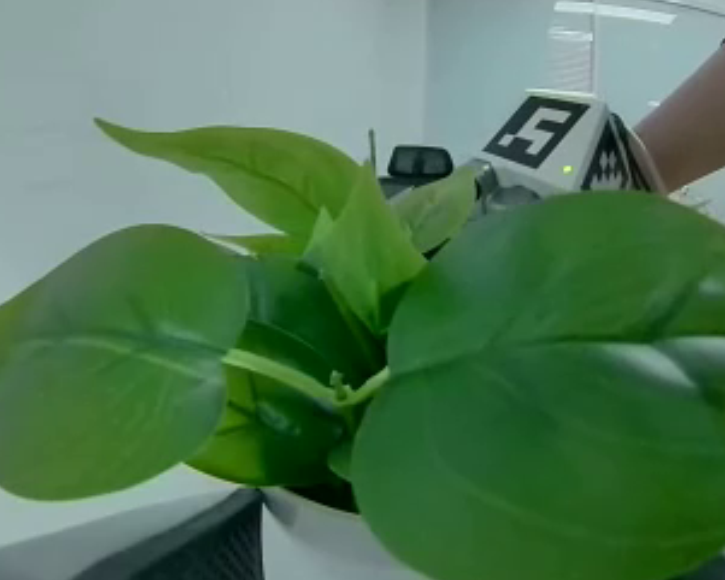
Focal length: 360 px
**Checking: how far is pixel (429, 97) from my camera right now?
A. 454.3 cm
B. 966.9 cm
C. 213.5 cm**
C. 213.5 cm

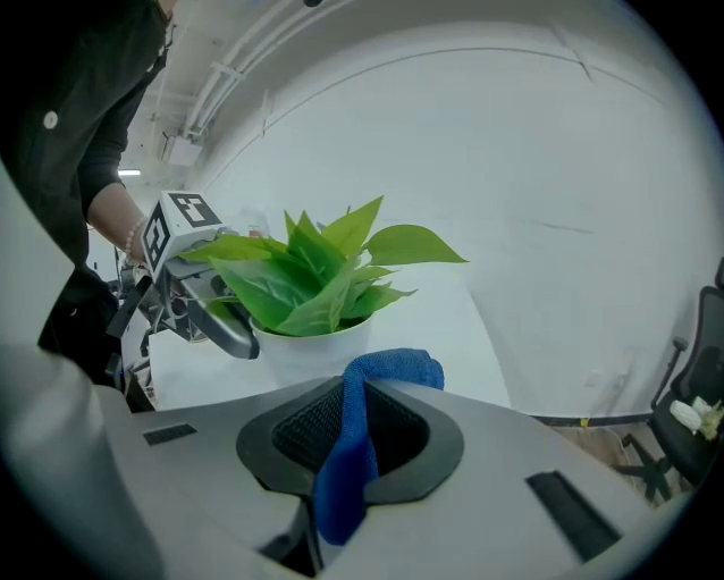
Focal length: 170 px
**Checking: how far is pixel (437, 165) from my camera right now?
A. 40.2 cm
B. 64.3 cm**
B. 64.3 cm

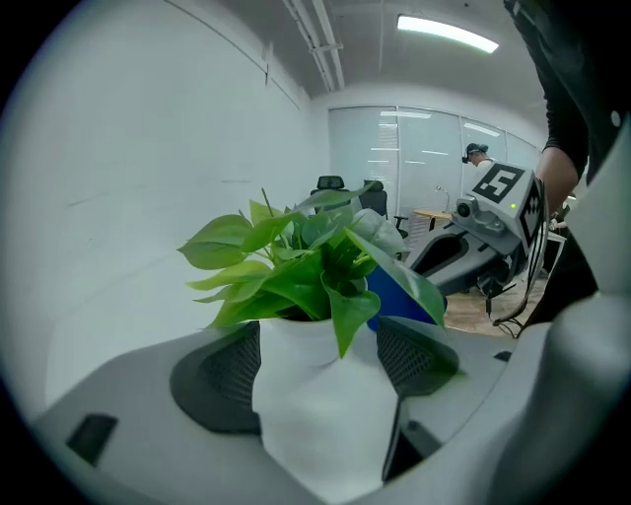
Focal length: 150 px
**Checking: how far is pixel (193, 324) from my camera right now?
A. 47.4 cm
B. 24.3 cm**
A. 47.4 cm

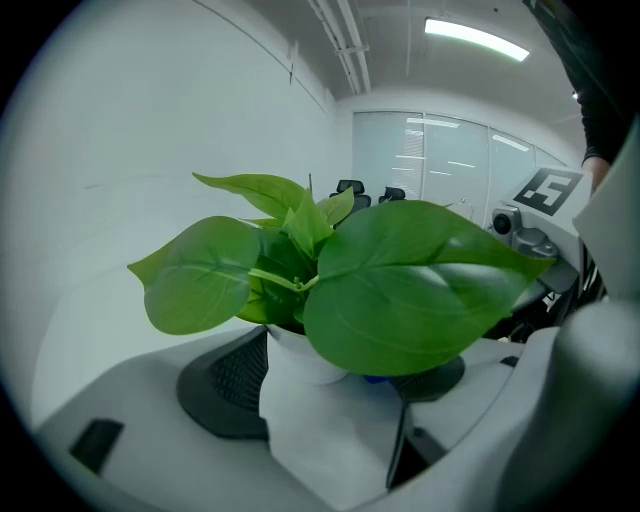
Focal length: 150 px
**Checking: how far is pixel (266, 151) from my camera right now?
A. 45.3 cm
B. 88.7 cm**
B. 88.7 cm

